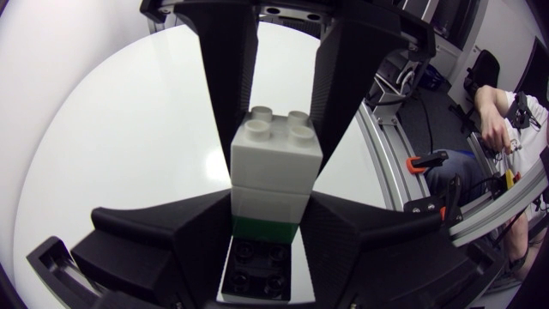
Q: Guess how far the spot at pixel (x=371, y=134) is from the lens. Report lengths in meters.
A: 0.316
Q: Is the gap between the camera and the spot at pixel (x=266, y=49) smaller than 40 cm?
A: No
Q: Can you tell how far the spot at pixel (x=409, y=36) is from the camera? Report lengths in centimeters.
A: 7.1
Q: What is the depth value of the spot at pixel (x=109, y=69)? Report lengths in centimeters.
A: 47.0
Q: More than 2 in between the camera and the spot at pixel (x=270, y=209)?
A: Yes
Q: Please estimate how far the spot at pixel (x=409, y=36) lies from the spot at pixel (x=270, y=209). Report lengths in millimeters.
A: 112
